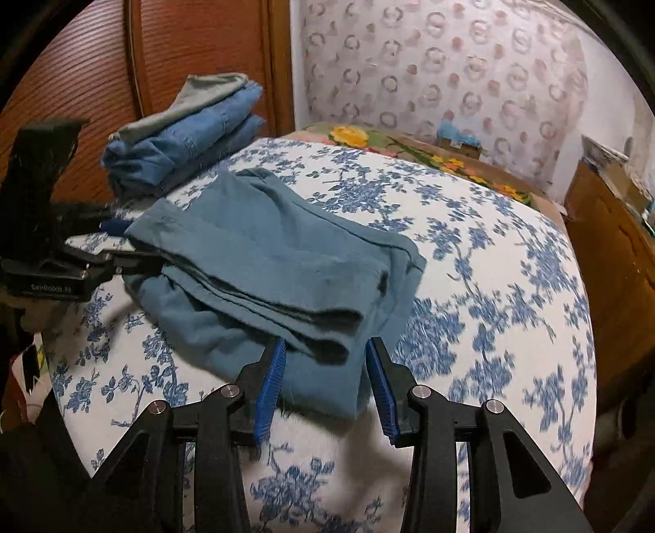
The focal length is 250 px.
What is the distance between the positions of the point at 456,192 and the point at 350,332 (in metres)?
0.271

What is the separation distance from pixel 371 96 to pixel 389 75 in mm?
241

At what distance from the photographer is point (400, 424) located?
67 millimetres

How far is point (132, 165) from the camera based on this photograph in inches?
9.37

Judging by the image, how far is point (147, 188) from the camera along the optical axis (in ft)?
0.898

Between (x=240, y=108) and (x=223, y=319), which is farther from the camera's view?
(x=240, y=108)

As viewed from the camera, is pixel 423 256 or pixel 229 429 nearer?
pixel 229 429

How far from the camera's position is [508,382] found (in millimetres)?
130

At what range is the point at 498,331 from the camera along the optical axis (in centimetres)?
15.8

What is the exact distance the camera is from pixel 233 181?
0.243 metres

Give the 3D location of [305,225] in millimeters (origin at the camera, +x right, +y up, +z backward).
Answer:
(-16, 49, -215)

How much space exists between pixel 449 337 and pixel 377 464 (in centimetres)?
9.4

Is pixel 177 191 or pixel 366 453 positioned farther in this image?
pixel 177 191

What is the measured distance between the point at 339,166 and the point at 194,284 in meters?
0.260

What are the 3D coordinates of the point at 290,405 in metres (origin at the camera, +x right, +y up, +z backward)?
(-0.019, -0.070, -0.136)

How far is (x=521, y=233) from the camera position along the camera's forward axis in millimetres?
245

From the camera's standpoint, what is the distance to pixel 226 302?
16.1cm

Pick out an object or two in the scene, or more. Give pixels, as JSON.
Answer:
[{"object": "wooden wardrobe", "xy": [164, 62]}]
